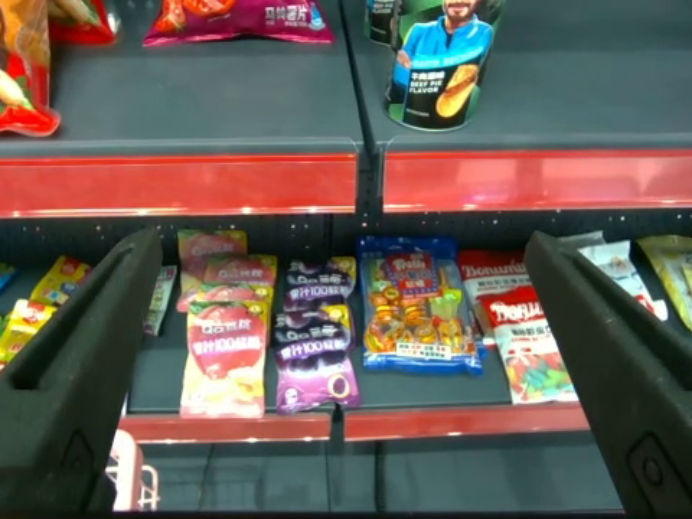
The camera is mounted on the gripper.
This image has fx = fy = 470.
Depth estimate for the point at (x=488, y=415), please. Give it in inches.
Close to 25.7 inches.
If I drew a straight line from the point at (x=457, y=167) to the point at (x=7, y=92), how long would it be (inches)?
My estimate is 12.1 inches.
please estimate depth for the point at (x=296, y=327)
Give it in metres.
Close to 0.694 metres.
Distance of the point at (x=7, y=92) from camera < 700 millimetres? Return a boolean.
true
